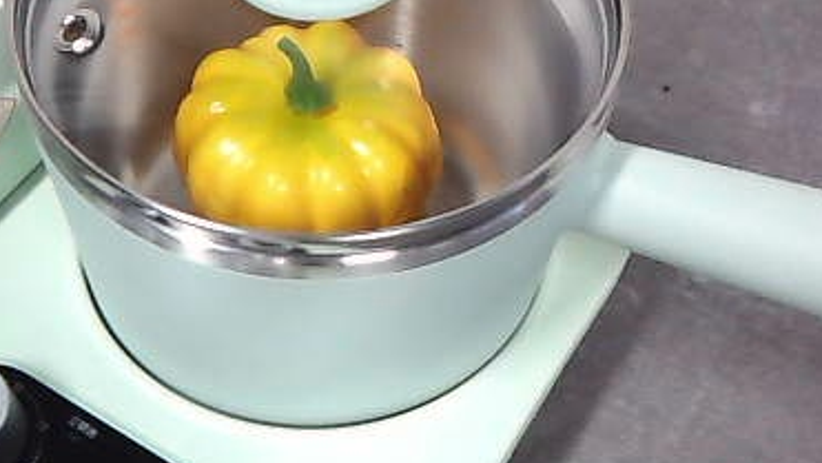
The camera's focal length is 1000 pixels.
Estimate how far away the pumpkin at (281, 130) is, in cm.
29.7
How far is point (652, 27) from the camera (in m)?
0.455
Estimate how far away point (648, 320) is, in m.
0.380
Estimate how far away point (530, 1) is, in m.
0.276
